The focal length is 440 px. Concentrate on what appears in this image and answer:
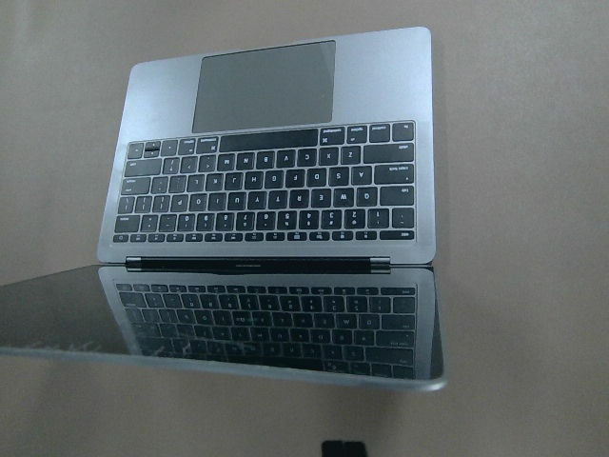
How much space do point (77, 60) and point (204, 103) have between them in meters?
0.191

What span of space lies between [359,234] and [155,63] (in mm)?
287

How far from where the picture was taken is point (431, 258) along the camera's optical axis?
1.087 ft

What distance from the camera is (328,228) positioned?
1.177ft

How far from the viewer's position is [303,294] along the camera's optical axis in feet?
0.872

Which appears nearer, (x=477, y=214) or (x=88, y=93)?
(x=477, y=214)

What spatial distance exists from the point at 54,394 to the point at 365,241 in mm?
310

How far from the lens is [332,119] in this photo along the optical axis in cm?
38.5

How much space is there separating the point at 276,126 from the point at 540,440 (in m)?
0.314

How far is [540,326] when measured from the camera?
30.8 cm

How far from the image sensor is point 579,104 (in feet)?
1.120

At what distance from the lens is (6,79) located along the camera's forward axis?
52.4 centimetres

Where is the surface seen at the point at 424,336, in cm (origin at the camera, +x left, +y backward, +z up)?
(-4.9, -18.0, -4.5)

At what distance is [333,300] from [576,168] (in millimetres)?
222

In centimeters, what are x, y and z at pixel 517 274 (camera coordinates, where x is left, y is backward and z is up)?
(-15.4, -32.1, -3.5)

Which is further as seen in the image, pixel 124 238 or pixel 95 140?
pixel 95 140

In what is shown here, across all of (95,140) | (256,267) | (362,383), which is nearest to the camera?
(362,383)

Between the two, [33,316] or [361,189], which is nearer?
[33,316]

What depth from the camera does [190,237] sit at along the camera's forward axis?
39.0 centimetres

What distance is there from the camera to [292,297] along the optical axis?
0.845 ft

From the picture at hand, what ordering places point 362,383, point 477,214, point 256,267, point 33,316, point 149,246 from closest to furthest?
1. point 362,383
2. point 33,316
3. point 477,214
4. point 256,267
5. point 149,246

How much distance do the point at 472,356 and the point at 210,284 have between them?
19.3 centimetres

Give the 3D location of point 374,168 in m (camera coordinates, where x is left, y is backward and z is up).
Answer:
(-0.057, -0.363, 0.049)
